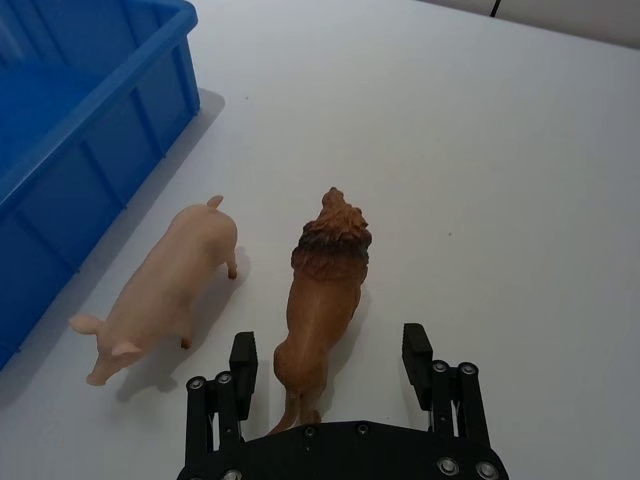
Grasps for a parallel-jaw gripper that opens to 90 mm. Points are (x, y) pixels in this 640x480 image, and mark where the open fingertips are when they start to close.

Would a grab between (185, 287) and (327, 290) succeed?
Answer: No

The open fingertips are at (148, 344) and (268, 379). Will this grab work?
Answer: No

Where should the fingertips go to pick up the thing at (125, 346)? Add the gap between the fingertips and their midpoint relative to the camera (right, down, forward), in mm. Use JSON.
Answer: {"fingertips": [[128, 259], [241, 331]], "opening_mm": 73, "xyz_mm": [-67, 26, 193]}

